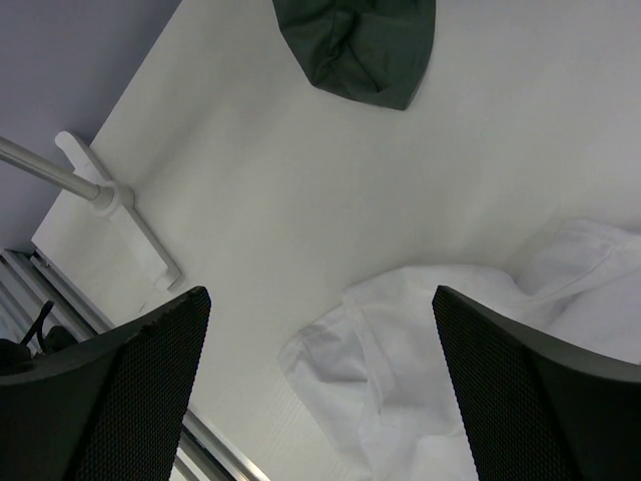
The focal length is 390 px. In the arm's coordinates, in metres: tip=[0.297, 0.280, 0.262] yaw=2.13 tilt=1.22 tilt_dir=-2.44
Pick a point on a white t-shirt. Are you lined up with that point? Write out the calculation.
White t-shirt: pixel (421, 341)
Going straight down, the gripper lands at: (420, 342)
Error right in the image ≈ 0.000 m
Error up in the image ≈ 0.002 m
Image right, in the arm's axes = (cos(yaw), sin(yaw)) = (cos(2.13), sin(2.13)) = (-0.531, 0.848)
Image up, in the arm's axes = (-sin(yaw), cos(yaw)) = (-0.848, -0.531)
Move = error right · image right + error up · image up = 0.000 · (-0.531, 0.848) + 0.002 · (-0.848, -0.531) = (-0.002, -0.001) m
Target = tip + move = (0.297, 0.280) + (-0.002, -0.001) = (0.295, 0.279) m
Length of the move = √((-0.002)² + (-0.001)²) = 0.002 m
Lined up (within 0.02 m)? 0.002 < 0.02, so yes
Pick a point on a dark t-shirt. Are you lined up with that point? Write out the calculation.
Dark t-shirt: pixel (361, 44)
Going straight down, the gripper lands at: (420, 342)
Error right in the image ≈ -0.040 m
Error up in the image ≈ 0.352 m
Image right, in the arm's axes = (cos(yaw), sin(yaw)) = (cos(2.13), sin(2.13)) = (-0.531, 0.848)
Image up, in the arm's axes = (-sin(yaw), cos(yaw)) = (-0.848, -0.531)
Move = error right · image right + error up · image up = -0.040 · (-0.531, 0.848) + 0.352 · (-0.848, -0.531) = (-0.277, -0.221) m
Target = tip + move = (0.297, 0.280) + (-0.277, -0.221) = (0.020, 0.059) m
Length of the move = √((-0.277)² + (-0.221)²) = 0.354 m
Lined up (within 0.02 m)? 0.354 ≥ 0.02, so no
